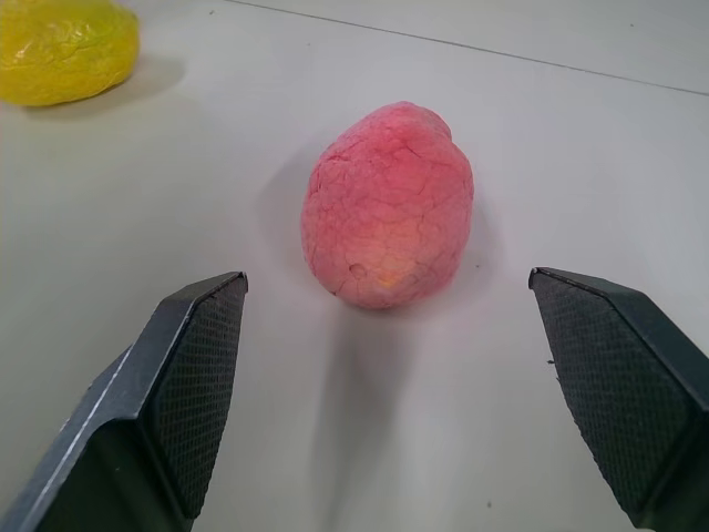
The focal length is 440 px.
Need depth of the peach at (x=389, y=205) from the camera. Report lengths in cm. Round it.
Close to 13 cm.
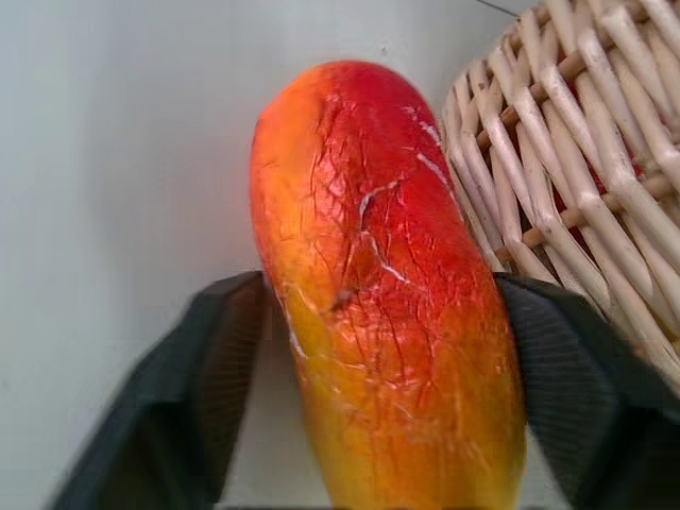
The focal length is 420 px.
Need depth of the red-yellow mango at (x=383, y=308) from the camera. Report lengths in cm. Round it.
Close to 7 cm.
